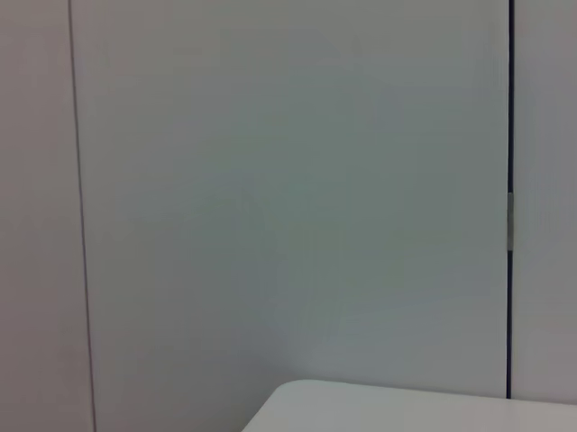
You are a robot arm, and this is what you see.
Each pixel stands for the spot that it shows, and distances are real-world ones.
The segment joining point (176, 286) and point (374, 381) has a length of two hundred seven millimetres.
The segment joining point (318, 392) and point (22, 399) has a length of three hundred sixty-six millimetres.
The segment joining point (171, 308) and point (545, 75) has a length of three hundred eighty-three millimetres.
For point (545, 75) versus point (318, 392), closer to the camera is point (545, 75).
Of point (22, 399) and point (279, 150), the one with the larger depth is point (22, 399).
